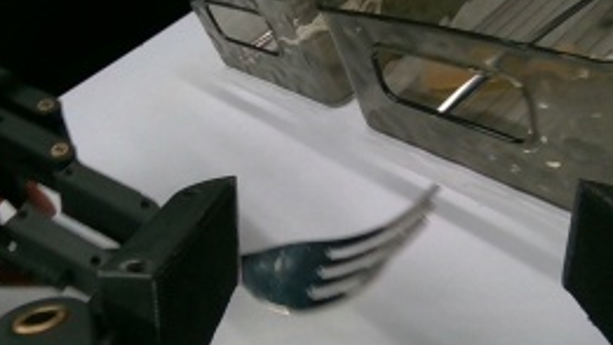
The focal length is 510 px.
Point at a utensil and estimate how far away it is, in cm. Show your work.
Position in the image: (301, 275)
Edges: (251, 292), (417, 232)
Size in pixels = √((417 - 251)² + (292 - 232)²) = 177 px
Physical size ≈ 8.0 cm
Distance from the camera = focal length · physical size / size in pixels = 510 · 8.0 / 177 = 23.1 cm
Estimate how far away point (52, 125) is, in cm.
18.7
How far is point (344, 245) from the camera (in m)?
0.23
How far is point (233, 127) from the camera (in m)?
0.34
